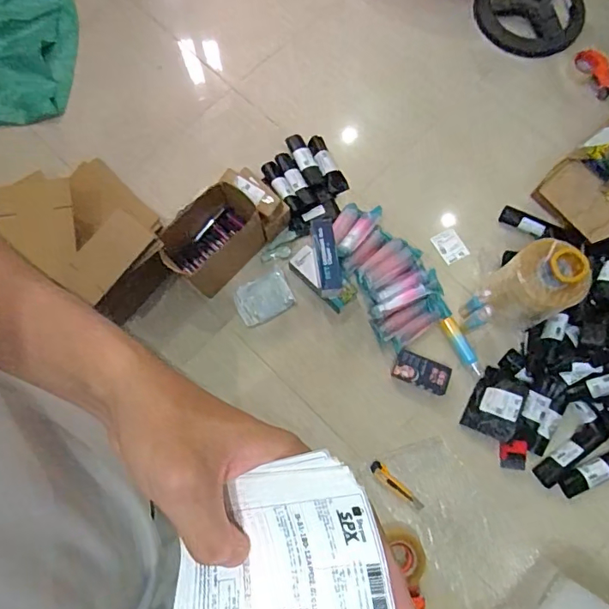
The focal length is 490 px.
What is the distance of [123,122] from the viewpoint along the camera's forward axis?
5.533ft

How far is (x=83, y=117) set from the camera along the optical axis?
1689 millimetres

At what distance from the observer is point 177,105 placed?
5.637 ft

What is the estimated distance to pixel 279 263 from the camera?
5.038 feet

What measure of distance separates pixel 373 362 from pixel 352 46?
3.939 ft

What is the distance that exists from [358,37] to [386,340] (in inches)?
46.38

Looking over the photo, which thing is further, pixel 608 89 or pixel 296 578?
pixel 608 89

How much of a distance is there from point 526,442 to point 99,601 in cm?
130.5

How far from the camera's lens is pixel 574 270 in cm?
123.5

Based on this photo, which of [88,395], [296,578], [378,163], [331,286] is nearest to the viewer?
[296,578]

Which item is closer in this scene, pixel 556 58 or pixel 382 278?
pixel 382 278

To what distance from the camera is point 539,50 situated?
5.806 ft

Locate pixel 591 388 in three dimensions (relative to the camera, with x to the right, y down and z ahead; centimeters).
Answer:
(79.9, 23.5, 135.8)

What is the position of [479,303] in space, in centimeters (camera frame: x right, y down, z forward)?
(50.8, -0.4, 141.4)

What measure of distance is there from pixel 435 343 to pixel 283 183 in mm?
693

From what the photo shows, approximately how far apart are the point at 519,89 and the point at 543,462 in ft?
4.154

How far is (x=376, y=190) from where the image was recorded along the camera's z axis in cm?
166.9

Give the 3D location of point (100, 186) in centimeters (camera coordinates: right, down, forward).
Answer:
(-70.4, -40.7, 168.6)

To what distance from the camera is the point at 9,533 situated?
27.5 centimetres

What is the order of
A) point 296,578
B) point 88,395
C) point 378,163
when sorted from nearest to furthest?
point 296,578 → point 88,395 → point 378,163

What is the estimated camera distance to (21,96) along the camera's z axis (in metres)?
1.687

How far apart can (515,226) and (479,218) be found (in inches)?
4.76
